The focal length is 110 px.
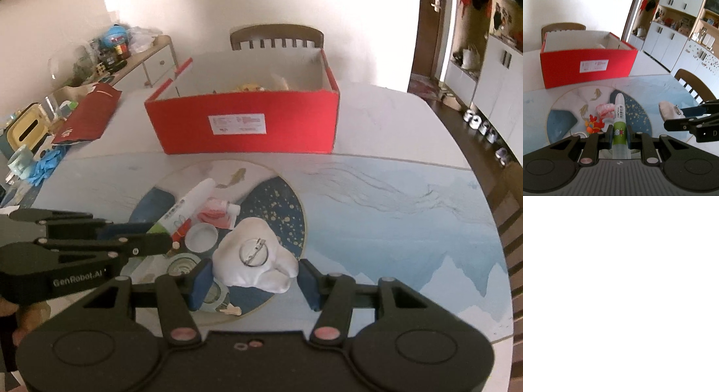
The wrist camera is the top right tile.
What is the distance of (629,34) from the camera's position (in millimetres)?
2726

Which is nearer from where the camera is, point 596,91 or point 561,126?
point 561,126

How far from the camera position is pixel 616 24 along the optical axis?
3.611 feet

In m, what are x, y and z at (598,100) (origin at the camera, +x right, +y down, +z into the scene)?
(-0.056, 0.007, 0.279)

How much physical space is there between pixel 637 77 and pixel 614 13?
103.1 centimetres

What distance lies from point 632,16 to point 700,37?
177.6cm

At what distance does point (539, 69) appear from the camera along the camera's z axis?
0.30 metres

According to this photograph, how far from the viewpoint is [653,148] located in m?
0.07

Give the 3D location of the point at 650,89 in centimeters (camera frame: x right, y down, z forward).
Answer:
(10.0, -3.1, 37.8)

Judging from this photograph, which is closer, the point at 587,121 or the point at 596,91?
the point at 587,121

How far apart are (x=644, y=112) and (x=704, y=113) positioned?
0.16 meters

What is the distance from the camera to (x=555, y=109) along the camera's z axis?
0.736 feet

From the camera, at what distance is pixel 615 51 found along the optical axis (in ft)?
0.93

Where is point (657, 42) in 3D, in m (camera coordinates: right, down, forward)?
(0.784, -1.195, 2.120)

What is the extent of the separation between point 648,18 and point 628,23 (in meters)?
0.57

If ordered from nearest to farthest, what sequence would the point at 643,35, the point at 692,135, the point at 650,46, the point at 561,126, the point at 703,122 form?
the point at 703,122
the point at 561,126
the point at 692,135
the point at 650,46
the point at 643,35

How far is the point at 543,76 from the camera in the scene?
22.5 cm

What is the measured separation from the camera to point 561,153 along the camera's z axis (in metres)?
0.06

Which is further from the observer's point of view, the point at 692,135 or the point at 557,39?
the point at 557,39

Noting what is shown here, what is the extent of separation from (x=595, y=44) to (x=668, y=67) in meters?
1.99

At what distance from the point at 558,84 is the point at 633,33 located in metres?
3.03

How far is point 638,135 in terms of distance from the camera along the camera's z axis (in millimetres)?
102

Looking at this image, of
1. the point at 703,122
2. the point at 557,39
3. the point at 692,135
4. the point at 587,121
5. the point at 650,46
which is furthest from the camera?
the point at 650,46
